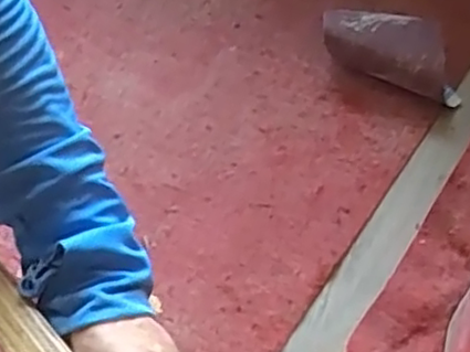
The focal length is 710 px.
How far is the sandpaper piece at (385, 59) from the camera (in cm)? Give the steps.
Opposite edges: (324, 43), (460, 98)
Actual size: about 12.9 cm
Apparent size = sqrt((460 - 324)^2 + (98 - 43)^2) = 147 px
Depth = focal length * actual size / apparent size = 710 * 12.9 / 147 = 62.3 cm
